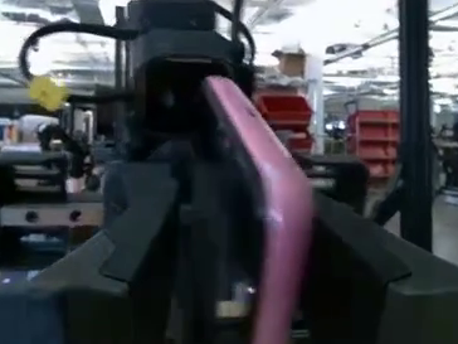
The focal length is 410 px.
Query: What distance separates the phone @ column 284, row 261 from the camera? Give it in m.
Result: 0.087 m
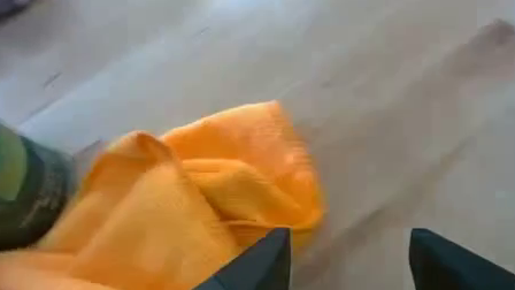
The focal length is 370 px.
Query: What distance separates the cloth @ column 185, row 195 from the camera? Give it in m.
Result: 0.159 m
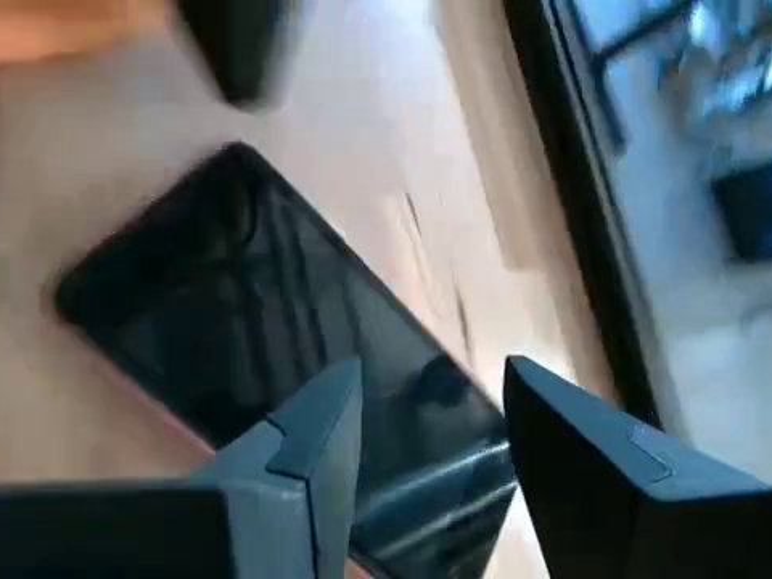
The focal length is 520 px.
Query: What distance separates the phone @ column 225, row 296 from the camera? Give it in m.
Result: 0.145 m
